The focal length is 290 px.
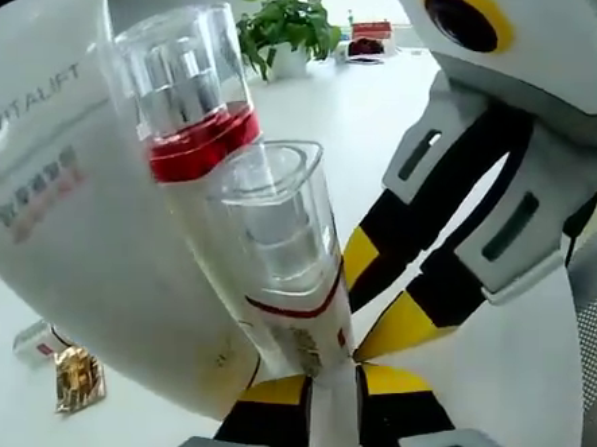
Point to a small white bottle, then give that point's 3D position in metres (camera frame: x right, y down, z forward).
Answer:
(280, 249), at (-0.004, 0.006, 0.068)

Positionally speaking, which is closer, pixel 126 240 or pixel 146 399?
pixel 126 240

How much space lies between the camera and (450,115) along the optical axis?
0.101 metres

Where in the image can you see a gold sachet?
(76, 379)

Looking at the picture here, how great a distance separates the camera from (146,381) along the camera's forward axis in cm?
7.0

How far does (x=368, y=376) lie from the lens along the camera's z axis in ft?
0.291

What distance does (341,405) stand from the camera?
0.123 m

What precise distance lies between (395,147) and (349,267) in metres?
0.249

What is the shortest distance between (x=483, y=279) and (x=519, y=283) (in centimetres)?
1.3

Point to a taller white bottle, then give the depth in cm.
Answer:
[183,89], 7.1 cm

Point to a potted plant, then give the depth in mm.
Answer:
[285, 28], 701 mm

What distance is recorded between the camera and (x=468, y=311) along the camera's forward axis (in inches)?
3.16

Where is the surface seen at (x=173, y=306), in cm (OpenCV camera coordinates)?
(-3.7, 2.3, 7.4)

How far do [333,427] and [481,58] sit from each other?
0.543ft

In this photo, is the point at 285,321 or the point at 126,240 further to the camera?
the point at 285,321

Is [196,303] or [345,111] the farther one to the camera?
[345,111]

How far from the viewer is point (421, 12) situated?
0.062 meters

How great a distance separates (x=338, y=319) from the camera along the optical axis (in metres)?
0.094

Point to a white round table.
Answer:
[15, 439]

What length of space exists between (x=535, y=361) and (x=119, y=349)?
19.4cm

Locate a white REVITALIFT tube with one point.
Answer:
(42, 210)

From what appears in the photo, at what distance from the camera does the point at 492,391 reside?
104 millimetres

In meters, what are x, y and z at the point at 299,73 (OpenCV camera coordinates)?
(-0.007, -0.504, 0.866)
